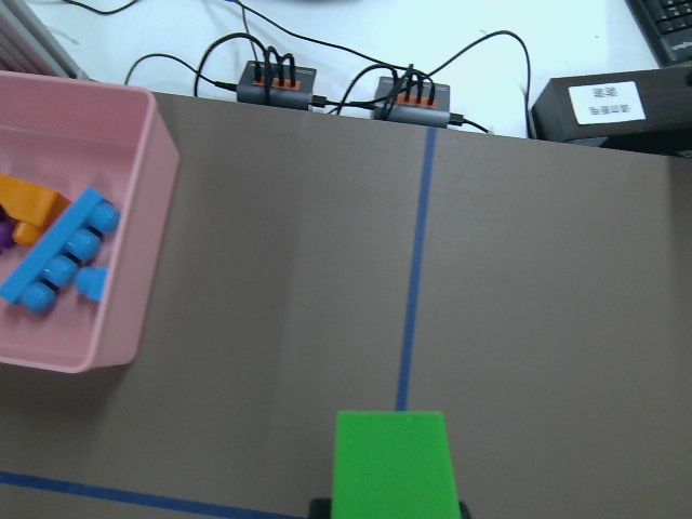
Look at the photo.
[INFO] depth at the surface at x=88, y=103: 452mm.
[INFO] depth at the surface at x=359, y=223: 514mm.
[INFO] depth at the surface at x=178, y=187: 523mm.
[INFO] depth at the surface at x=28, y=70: 481mm.
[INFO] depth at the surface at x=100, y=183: 525mm.
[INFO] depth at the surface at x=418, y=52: 691mm.
